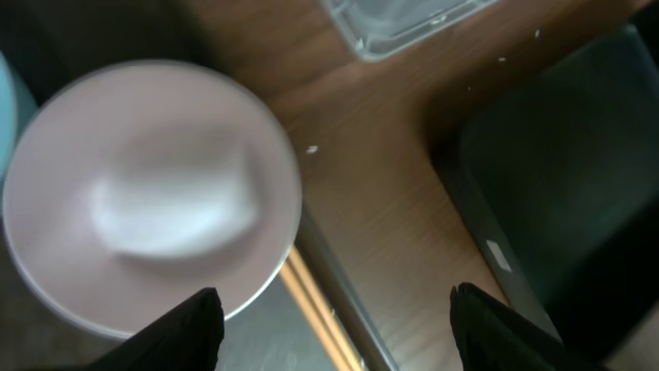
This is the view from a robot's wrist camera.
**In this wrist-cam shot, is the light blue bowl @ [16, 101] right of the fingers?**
No.

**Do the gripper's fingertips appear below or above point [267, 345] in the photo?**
The gripper's fingertips appear above point [267, 345] in the photo.

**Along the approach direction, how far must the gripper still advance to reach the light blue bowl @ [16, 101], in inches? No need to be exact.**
For the fingertips to be even with the light blue bowl @ [16, 101], the arm must advance 3 inches.

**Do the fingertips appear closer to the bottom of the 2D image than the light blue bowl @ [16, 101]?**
Yes.

